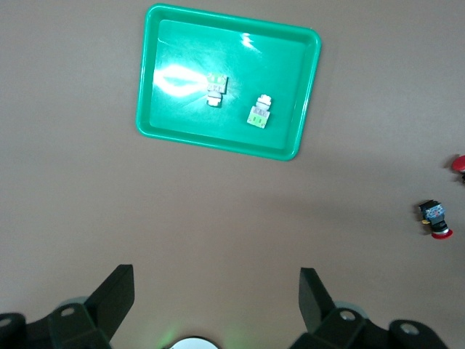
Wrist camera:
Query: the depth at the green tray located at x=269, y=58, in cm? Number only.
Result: 55.6
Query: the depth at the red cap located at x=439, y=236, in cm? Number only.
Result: 59.6
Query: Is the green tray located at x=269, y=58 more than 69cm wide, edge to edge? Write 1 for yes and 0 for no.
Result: 0
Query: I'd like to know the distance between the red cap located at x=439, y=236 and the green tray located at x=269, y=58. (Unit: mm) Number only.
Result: 519
